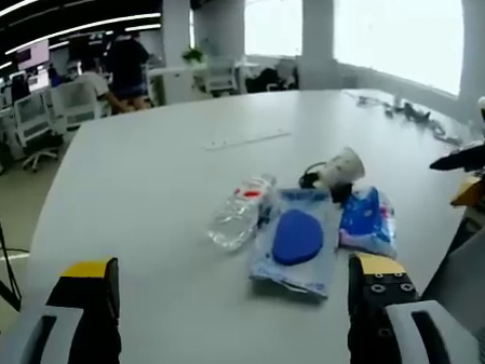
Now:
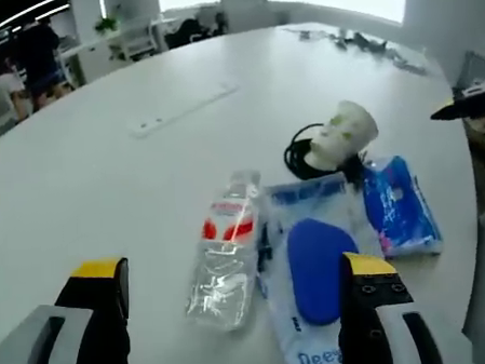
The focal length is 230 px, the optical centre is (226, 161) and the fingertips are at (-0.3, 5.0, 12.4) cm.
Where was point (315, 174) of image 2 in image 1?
[315, 191]
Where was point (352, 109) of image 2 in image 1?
[348, 152]
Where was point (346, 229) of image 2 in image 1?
[320, 221]
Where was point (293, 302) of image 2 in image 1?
[270, 247]
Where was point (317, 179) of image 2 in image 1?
[310, 190]
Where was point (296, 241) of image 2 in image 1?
[285, 219]
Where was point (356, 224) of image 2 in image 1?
[328, 219]
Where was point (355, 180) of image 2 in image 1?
[343, 201]
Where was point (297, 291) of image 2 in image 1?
[276, 243]
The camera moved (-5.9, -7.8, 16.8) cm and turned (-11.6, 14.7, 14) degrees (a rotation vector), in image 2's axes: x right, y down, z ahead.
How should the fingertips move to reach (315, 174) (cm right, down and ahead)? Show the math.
Same point in image 1: (315, 191)
Lens distortion: small
With the camera's turn undone = (315, 191) rotated by (11.6, -14.7, -14) degrees = (251, 130)
Disparity in x = 251 - 315 = -64 px
Pixels from centre = 251 - 226 = 25 px
Depth = (focal length * move right - pixels from centre * move ahead) / disparity = (230 * (-5.9) - 25 * 16.8) / (-64) = (-1357 - 420) / (-64) = -1777 / (-64) = 27.8 cm
Right of the camera ≈ 11.4 cm
Down from the camera ≈ 1.6 cm
Offset = (right, down, depth) - fingertips = (11.4, 1.6, 27.8) - (-0.3, 5.0, 12.4) = (11.7, -3.4, 15.4) cm
Between the fingers? no
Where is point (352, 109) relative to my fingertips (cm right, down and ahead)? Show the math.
Same point in image 1: (348, 152)
Lens distortion: noticeable, but triangulation still works here
With the camera's turn undone = (348, 152) rotated by (11.6, -14.7, -14) degrees = (273, 86)
Disparity in x = 273 - 352 = -79 px
Pixels from centre = 273 - 226 = 47 px
Depth = (focal length * move right - pixels from centre * move ahead) / disparity = (230 * (-5.9) - 47 * 16.8) / (-79) = (-1357 - 789.6) / (-79) = -2146.6 / (-79) = 27.2 cm
Right of the camera ≈ 17.1 cm
Down from the camera ≈ -7.1 cm
Offset = (right, down, depth) - fingertips = (17.1, -7.1, 27.2) - (-0.3, 5.0, 12.4) = (17.4, -12.1, 14.8) cm
Between the fingers? no
